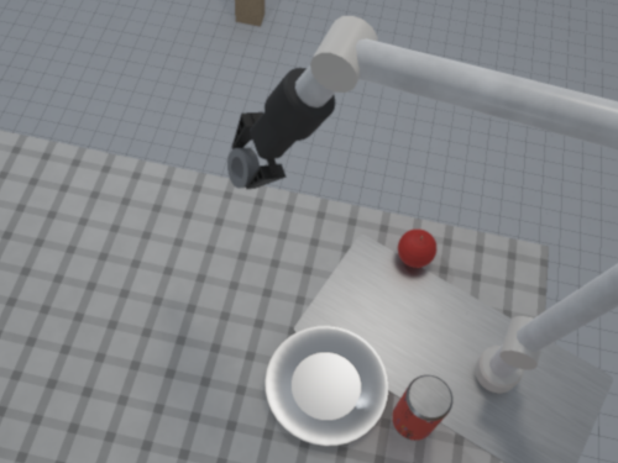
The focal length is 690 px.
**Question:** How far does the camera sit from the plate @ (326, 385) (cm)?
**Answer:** It's 106.7 cm away.

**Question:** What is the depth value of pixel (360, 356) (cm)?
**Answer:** Pixel (360, 356) sits about 108.8 cm away.

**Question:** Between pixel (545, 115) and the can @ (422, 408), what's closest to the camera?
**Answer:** It's pixel (545, 115).

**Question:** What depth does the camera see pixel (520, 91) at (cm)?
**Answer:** The depth is 63.7 cm.

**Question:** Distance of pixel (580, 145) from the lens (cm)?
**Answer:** Close to 214.4 cm.

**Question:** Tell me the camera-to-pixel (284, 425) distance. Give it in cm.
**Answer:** Estimated at 102.0 cm.

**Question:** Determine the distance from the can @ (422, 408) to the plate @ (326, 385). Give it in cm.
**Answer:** The distance is about 18.1 cm.

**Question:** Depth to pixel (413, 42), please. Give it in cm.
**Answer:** Around 232.0 cm.

